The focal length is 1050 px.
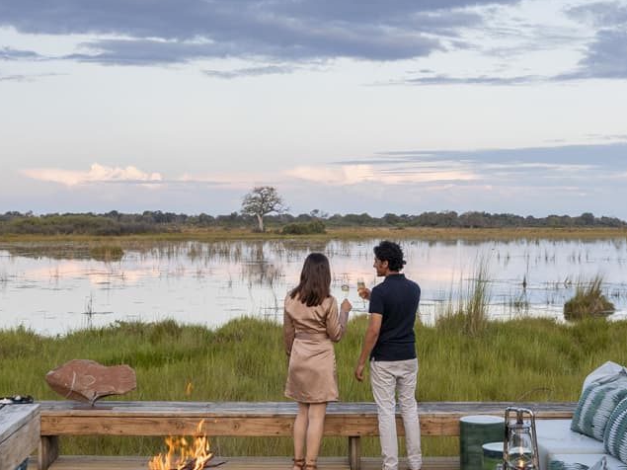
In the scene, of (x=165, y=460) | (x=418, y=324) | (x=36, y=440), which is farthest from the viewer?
(x=418, y=324)

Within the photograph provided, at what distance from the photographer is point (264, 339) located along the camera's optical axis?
46.6 ft

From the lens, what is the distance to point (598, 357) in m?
13.6

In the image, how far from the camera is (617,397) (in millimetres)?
7257

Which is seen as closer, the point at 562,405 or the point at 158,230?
the point at 562,405

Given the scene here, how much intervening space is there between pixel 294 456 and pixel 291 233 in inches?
2296

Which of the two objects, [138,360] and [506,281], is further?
[506,281]

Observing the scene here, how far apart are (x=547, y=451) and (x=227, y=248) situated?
39188 mm

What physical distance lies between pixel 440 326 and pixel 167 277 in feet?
52.7

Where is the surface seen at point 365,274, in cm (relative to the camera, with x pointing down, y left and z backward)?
(111, -146, -2927)

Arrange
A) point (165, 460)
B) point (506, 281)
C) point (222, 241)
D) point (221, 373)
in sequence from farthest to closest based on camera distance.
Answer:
1. point (222, 241)
2. point (506, 281)
3. point (221, 373)
4. point (165, 460)

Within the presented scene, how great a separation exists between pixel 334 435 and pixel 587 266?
28805mm

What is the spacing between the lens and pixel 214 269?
110ft

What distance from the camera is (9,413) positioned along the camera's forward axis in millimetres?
4193

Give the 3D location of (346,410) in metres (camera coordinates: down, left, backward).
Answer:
(1.35, -0.25, -8.11)

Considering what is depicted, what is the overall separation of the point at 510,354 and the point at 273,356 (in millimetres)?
2966

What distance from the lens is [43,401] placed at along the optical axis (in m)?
8.54

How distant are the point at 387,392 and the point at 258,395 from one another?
339cm

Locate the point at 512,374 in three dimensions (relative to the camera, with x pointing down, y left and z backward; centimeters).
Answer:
(155, -221, -1170)

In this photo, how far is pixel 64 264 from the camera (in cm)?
3583

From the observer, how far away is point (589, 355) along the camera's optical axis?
13.8m

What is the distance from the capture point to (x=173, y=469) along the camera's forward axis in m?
6.67

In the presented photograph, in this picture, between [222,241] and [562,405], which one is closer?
[562,405]
